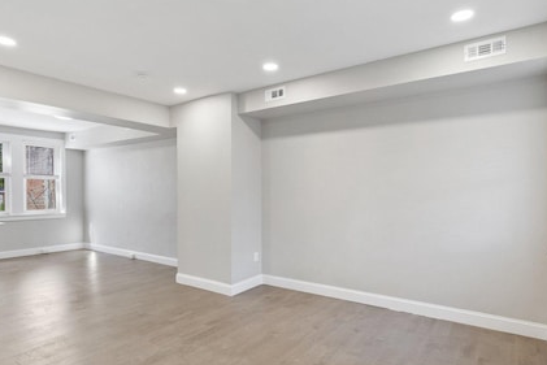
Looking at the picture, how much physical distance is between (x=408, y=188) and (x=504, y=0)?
1876 millimetres

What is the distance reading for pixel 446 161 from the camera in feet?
11.2

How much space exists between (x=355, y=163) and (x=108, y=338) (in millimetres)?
3184

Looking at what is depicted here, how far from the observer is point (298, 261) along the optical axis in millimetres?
4482

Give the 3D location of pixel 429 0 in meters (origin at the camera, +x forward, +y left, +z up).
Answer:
(2.36, -1.09, 1.27)

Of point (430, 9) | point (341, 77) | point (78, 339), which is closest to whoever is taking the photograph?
point (430, 9)

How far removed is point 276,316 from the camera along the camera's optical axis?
357 centimetres

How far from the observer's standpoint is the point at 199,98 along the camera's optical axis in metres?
4.76

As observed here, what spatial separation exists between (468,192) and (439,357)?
1.60m

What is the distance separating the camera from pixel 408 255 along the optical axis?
3.61 m

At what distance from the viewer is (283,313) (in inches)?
143

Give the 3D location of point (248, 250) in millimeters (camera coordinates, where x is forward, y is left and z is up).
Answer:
(4619, 338, -953)

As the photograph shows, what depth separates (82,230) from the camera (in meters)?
8.11

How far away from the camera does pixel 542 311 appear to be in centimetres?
288

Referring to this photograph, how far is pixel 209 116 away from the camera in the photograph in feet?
15.3

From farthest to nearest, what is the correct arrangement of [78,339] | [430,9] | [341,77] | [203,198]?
[203,198] → [341,77] → [78,339] → [430,9]

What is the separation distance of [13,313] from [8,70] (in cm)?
262

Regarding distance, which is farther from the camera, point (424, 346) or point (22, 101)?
point (22, 101)

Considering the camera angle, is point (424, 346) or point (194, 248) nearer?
point (424, 346)

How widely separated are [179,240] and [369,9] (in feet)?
12.7

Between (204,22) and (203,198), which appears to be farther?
(203,198)

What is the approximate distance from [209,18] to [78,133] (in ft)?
20.5

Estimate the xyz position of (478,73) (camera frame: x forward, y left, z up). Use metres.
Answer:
(2.96, -1.83, 0.97)
